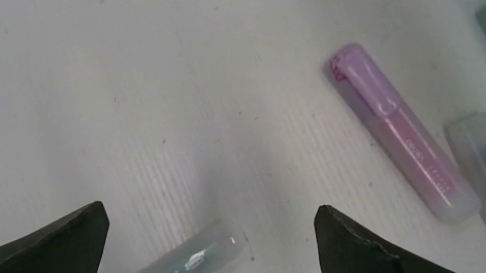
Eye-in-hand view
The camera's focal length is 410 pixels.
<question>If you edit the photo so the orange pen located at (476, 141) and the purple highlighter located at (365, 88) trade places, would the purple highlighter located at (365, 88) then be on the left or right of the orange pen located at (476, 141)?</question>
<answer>right</answer>
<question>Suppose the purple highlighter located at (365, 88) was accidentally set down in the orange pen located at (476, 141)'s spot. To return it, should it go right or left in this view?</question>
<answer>left</answer>
